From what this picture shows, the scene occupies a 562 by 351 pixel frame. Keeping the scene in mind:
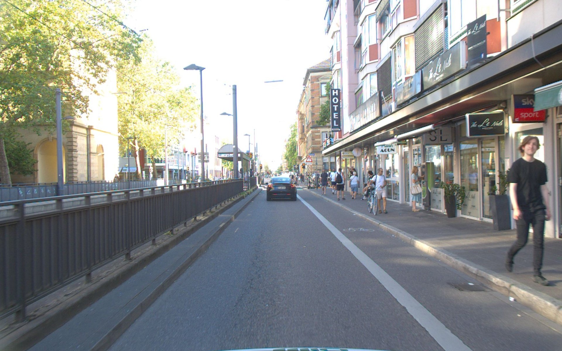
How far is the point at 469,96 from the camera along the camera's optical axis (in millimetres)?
11371

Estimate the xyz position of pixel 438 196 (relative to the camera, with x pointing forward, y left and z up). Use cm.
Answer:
(1663, -539, -79)

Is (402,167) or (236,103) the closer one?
(402,167)

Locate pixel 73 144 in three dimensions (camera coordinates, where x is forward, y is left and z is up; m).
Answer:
(43.70, 19.57, 2.46)

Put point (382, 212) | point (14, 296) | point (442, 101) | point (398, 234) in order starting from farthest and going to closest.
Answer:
point (382, 212)
point (442, 101)
point (398, 234)
point (14, 296)

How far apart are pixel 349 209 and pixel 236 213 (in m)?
5.60

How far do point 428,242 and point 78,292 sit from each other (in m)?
7.17

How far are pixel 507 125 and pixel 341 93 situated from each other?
24024 mm

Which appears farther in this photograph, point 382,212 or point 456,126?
point 382,212

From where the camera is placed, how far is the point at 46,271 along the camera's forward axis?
167 inches

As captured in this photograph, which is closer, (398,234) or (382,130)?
(398,234)

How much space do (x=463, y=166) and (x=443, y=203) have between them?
2.17 meters

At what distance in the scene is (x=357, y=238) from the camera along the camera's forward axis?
452 inches

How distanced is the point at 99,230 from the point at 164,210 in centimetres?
328

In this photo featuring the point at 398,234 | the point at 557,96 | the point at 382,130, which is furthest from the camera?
the point at 382,130

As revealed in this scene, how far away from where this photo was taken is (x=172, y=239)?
8.90 meters

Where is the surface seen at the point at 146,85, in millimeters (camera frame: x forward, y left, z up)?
(59333, 17470, 10475)

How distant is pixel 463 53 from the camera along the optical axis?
1125cm

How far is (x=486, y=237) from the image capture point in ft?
33.2

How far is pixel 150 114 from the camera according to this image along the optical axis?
60.5m

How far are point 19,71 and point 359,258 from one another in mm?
34881

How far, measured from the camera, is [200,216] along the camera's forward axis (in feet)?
42.4

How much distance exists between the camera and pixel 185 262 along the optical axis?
7.66 metres
